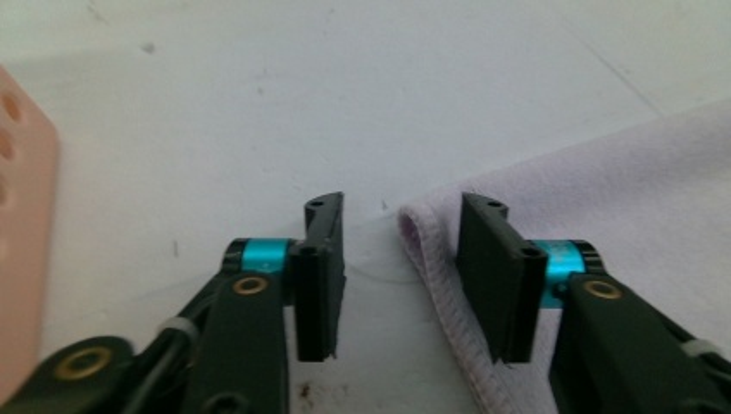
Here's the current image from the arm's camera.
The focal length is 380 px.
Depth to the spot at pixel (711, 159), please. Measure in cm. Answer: 13 centimetres.
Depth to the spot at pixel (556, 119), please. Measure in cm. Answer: 15 centimetres.
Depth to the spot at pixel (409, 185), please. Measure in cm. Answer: 13 centimetres.
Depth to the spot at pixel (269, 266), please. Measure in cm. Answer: 8 centimetres.
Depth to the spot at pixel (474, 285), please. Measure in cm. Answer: 9 centimetres.
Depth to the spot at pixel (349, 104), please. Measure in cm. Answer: 15 centimetres.
